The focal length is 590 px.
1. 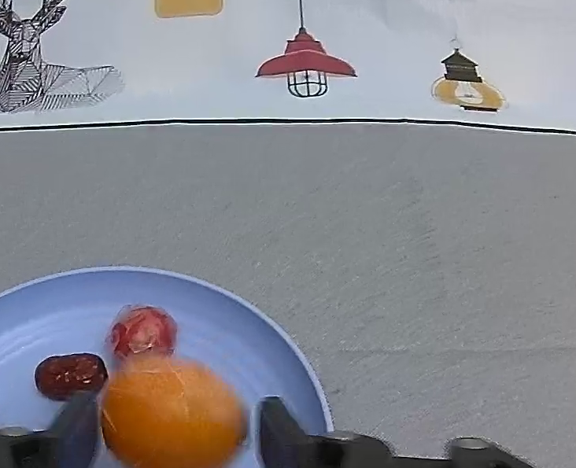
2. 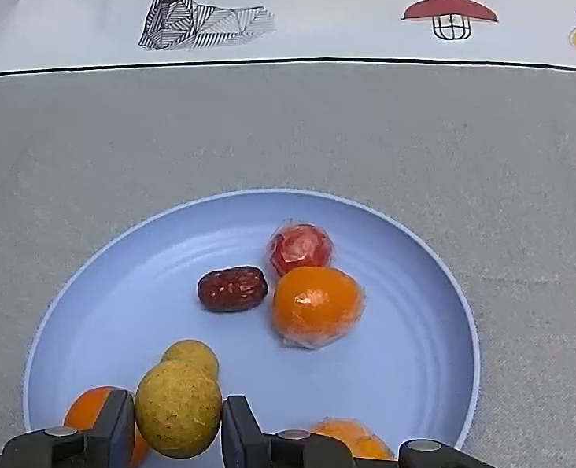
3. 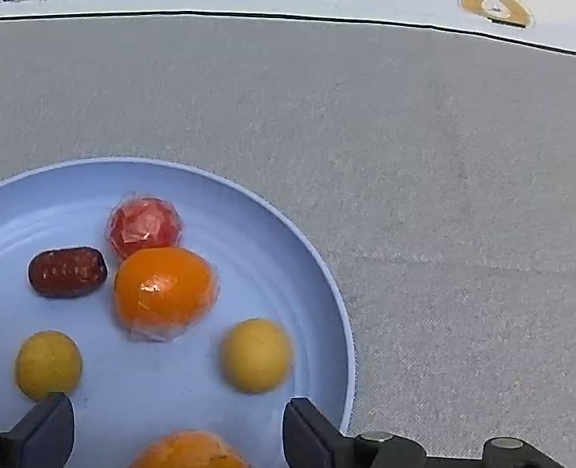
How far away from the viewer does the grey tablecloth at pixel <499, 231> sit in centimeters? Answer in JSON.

{"answer_cm": 28.6}

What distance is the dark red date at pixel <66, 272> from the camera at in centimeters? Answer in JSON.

{"answer_cm": 22.9}

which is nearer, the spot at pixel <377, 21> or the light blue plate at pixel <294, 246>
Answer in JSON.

{"answer": "light blue plate at pixel <294, 246>"}

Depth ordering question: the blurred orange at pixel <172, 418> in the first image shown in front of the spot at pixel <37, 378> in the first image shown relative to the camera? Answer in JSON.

{"answer": true}

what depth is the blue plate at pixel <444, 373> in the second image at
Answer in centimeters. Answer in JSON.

{"answer_cm": 24.7}

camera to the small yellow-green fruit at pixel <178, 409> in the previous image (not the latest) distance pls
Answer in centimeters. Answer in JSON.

{"answer_cm": 12.6}

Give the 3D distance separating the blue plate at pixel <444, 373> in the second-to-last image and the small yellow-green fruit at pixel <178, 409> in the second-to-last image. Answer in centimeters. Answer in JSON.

{"answer_cm": 15.4}

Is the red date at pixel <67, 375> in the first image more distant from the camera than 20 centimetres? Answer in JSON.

{"answer": true}

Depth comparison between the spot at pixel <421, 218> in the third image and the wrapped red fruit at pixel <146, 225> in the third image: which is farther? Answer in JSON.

{"answer": "spot at pixel <421, 218> in the third image"}

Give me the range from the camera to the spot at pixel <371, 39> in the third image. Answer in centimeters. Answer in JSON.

{"answer_cm": 38.6}

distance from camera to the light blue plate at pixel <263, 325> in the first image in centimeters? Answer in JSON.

{"answer_cm": 26.6}

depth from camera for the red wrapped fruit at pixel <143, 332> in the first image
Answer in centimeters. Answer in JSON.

{"answer_cm": 25.1}

